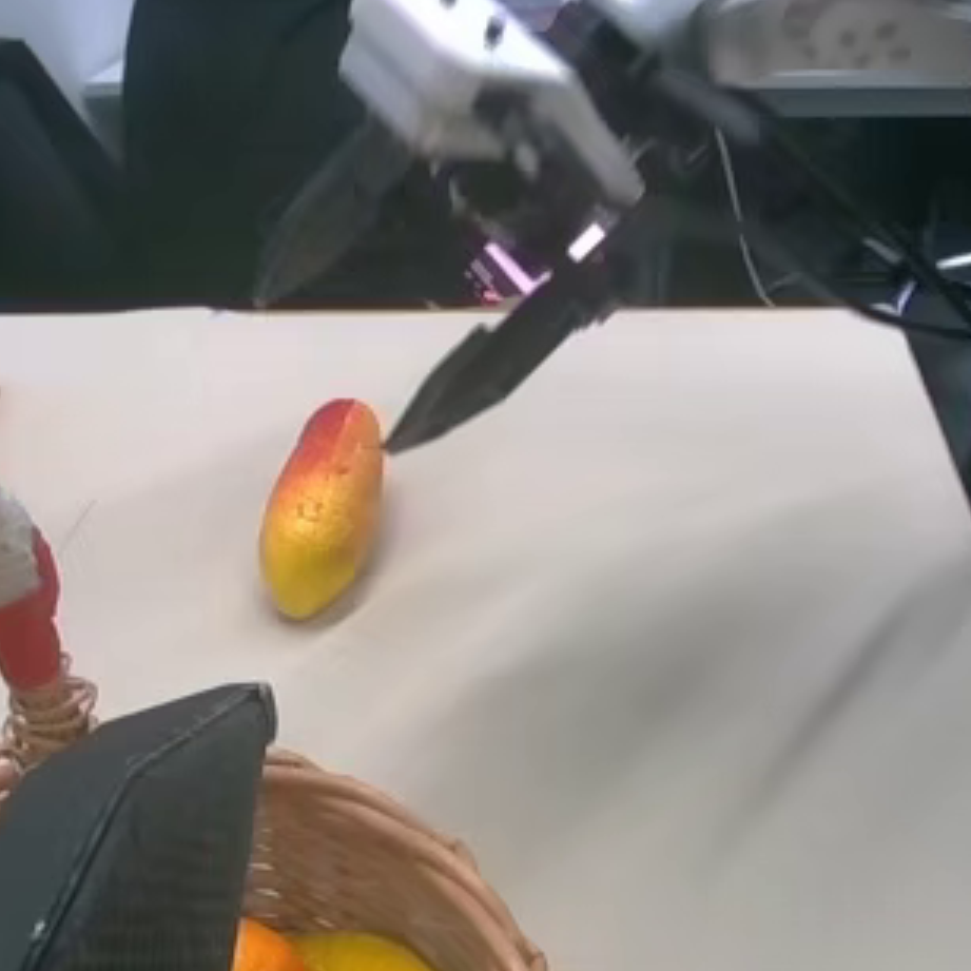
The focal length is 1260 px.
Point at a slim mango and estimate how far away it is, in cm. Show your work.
Pixel: (321, 507)
Edges: (264, 510), (381, 510)
Size in pixels = 381 − 264 = 117 px
Physical size ≈ 5.0 cm
Distance from the camera = focal length × physical size / size in pixels = 1260 × 5.0 / 117 = 53.8 cm
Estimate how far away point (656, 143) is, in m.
0.338
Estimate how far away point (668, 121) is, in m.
0.334
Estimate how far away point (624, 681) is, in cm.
46.2
